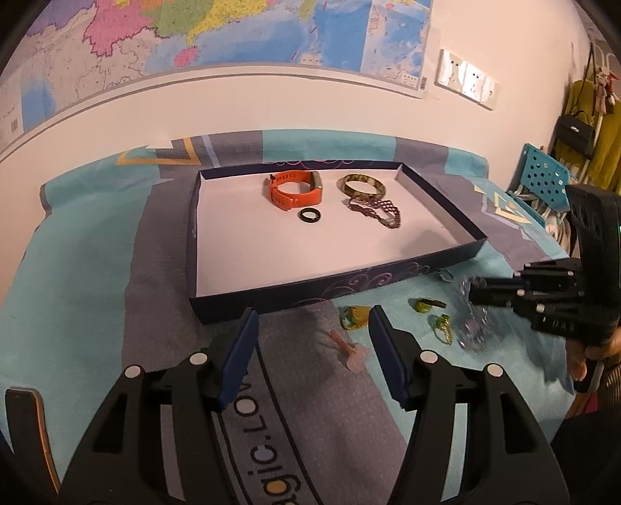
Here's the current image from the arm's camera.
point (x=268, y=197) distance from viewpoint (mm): 269
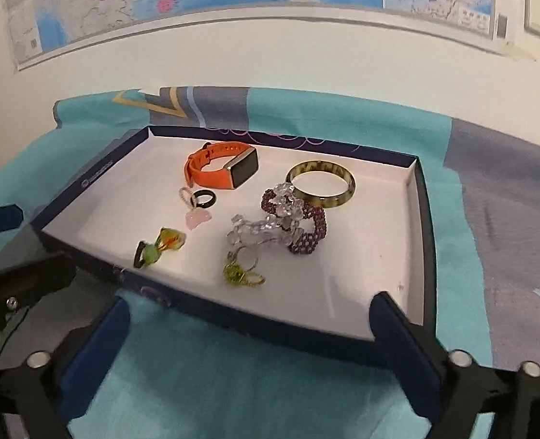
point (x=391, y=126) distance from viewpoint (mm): 312
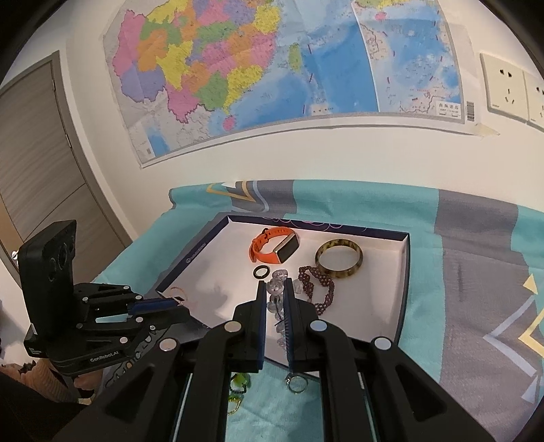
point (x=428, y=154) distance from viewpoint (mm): 225
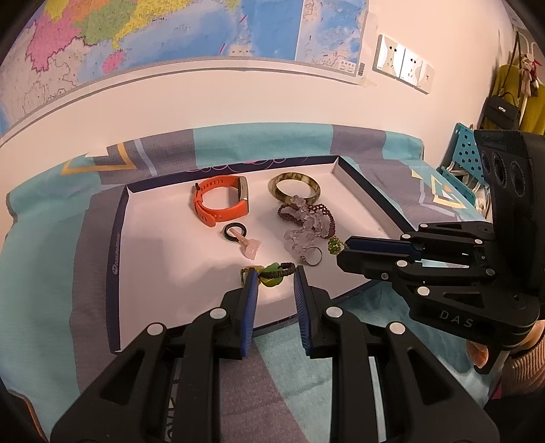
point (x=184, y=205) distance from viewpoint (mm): 223
